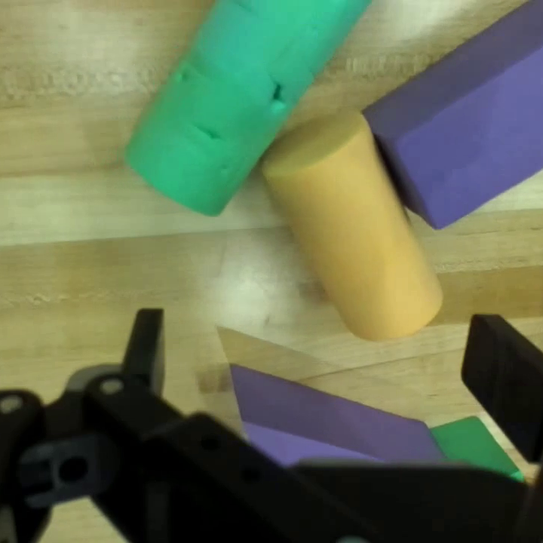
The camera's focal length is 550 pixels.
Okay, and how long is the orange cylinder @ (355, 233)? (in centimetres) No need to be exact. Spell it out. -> Eight centimetres
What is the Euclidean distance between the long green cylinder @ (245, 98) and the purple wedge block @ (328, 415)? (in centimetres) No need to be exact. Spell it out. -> Fourteen centimetres
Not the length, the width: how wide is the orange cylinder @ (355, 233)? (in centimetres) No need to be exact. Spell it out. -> Four centimetres
